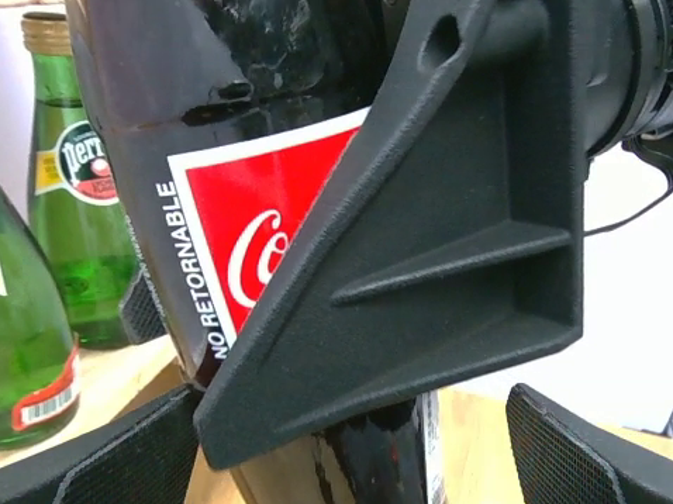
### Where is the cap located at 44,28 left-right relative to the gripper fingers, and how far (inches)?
6.0in left

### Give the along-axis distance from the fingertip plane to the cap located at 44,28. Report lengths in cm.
19.9cm

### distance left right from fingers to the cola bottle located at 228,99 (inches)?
0.7in left

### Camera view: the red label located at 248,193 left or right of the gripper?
left

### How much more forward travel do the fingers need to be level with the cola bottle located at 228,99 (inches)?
0.3in

